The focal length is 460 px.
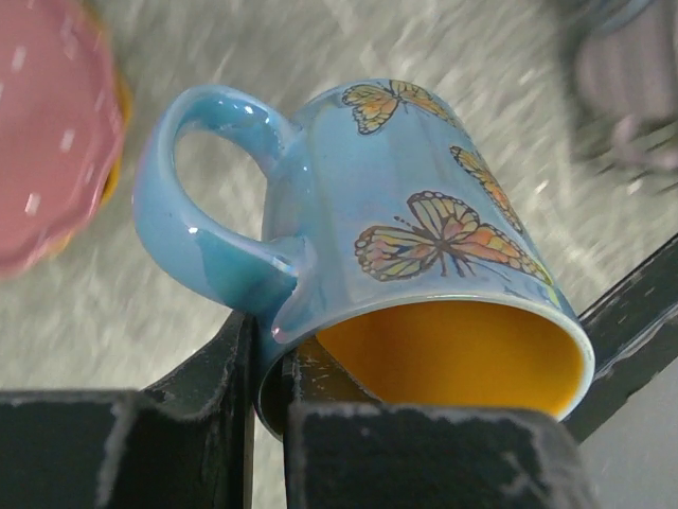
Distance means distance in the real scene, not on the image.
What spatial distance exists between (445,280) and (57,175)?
0.26 metres

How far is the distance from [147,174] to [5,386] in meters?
0.29

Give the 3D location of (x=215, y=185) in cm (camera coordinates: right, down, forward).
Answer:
(-9.0, -5.0, 32.6)

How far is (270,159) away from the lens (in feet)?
0.50

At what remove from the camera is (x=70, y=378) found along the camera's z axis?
1.019 feet

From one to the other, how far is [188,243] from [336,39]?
0.29 m

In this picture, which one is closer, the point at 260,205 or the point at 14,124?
the point at 14,124

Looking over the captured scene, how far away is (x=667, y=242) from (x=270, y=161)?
19.23 inches

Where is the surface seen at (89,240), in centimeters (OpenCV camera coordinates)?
(-17.3, -1.0, 30.2)

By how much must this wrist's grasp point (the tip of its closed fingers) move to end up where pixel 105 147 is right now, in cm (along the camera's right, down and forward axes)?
(-12.2, -8.4, 11.9)

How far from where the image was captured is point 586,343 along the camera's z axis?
109 millimetres

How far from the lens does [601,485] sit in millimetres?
506

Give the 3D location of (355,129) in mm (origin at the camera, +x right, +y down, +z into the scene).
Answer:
(5, -38, 141)

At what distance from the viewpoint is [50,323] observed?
0.30 m

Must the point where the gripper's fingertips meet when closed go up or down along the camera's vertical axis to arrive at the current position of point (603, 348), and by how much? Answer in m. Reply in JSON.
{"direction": "down", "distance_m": 0.075}

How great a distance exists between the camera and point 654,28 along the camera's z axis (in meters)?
0.32

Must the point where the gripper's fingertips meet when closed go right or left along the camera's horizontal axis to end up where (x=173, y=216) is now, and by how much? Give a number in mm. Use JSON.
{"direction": "left", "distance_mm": 17}

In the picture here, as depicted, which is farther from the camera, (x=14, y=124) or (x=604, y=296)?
(x=604, y=296)

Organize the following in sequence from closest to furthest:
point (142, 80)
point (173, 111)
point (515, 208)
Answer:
point (173, 111), point (142, 80), point (515, 208)

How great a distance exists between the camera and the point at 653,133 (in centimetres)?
35.1

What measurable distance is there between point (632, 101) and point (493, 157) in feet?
0.33

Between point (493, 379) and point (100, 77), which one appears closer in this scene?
point (493, 379)

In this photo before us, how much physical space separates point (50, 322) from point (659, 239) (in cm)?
55.4

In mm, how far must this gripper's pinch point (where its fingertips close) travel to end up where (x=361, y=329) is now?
33

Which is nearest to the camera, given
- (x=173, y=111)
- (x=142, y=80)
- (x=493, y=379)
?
(x=173, y=111)

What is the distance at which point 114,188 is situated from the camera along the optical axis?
0.30m

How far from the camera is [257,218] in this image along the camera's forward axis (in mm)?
341
